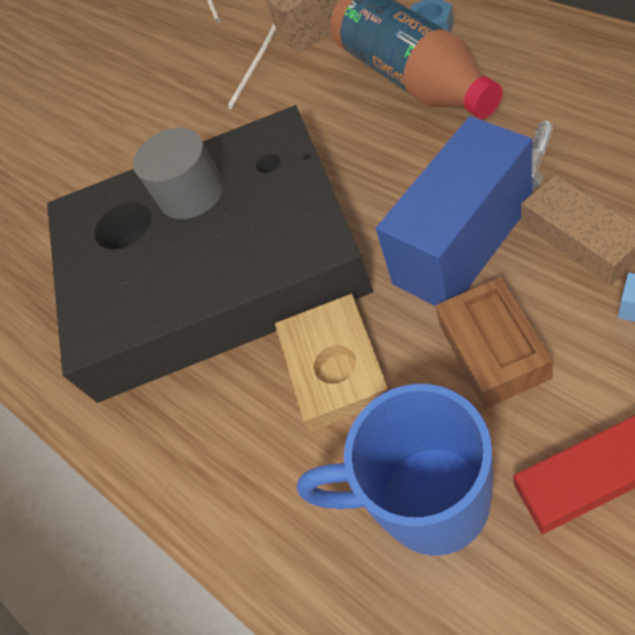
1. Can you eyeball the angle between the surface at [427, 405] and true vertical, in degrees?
about 1 degree
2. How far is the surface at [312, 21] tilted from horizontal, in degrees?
about 90 degrees
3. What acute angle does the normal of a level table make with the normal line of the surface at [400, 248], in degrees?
about 90 degrees
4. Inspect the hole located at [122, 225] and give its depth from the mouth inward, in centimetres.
about 3.1 centimetres
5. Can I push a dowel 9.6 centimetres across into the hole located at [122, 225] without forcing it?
no
